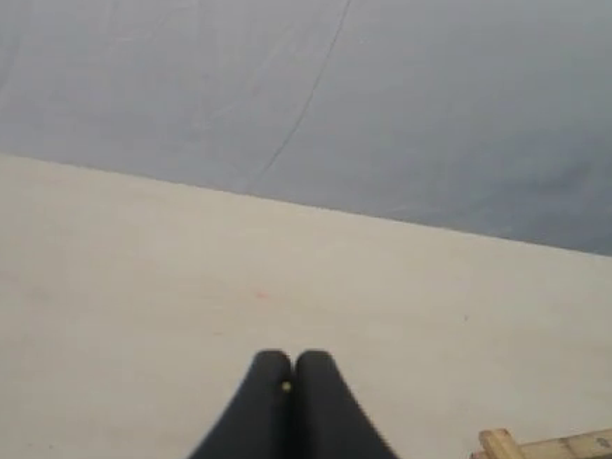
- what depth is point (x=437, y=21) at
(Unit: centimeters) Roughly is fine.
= 66
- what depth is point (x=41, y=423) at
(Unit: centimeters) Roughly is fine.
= 38
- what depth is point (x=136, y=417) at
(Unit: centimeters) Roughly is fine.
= 40
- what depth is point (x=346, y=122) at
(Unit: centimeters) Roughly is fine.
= 70
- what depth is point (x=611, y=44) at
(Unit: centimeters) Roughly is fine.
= 68
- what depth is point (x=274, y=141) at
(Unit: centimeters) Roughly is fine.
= 70
